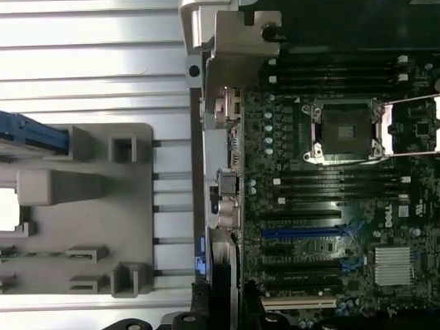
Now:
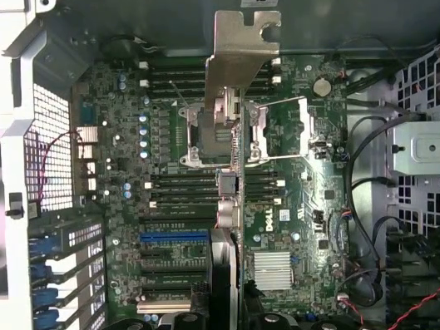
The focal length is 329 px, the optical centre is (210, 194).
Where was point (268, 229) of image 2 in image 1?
[387, 224]
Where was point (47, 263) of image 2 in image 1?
hidden
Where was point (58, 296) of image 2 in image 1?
hidden
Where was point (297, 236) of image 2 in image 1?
[416, 232]
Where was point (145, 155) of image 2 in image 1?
[271, 151]
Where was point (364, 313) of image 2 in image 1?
out of view
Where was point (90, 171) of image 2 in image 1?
hidden
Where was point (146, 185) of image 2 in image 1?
[275, 181]
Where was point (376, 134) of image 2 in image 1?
out of view
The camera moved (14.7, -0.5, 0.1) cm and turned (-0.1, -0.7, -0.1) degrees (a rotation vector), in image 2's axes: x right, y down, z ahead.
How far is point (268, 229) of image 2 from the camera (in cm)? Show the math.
Match in image 1: (387, 224)
Lens distortion: small
Without the rotation = (387, 224) rotated by (0.1, 0.7, 0.1) degrees = (392, 224)
Shift in x = 392 - 268 = 124 px
Pixels from centre = 392 - 210 = 182 px
Depth = (focal length * move right - pixels from centre * move ahead) / shift = (329 * 14.7 - 182 * 0.1) / 124 = (4836.3 - 18.2) / 124 = 4818.1 / 124 = 38.9 cm
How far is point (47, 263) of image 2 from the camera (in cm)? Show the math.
Match in image 1: hidden, so can't triangulate
Depth by eye: about 27.7 cm
